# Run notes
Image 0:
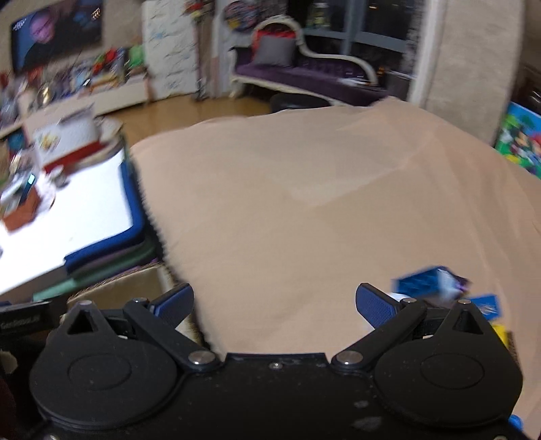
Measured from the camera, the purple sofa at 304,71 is 178 cm away.
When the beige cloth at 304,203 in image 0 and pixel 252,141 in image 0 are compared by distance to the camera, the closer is the beige cloth at 304,203 in image 0.
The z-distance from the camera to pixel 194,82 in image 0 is 234 cm.
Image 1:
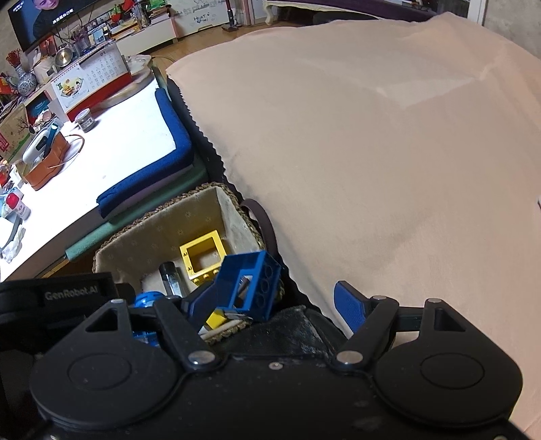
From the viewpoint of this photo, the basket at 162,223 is 32 cm away.
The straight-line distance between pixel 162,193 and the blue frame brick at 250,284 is 31 cm.
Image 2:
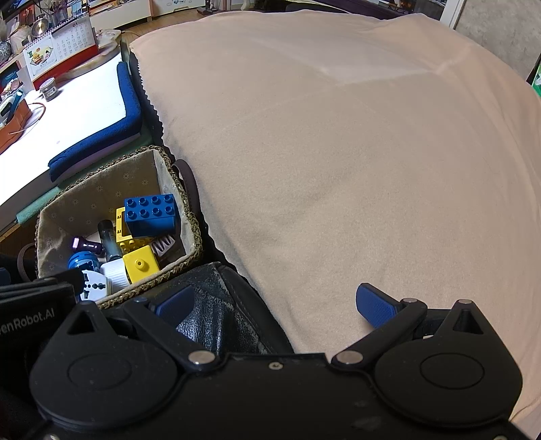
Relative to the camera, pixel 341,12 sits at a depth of 103 cm.
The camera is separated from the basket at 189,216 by 26 cm.
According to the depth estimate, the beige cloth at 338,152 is 24 cm from the camera.
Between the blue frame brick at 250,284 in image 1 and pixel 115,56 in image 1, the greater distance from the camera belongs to pixel 115,56 in image 1.
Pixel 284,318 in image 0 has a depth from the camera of 29 cm.
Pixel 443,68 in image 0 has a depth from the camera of 68 cm.
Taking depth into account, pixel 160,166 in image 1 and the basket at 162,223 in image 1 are 14 cm apart.
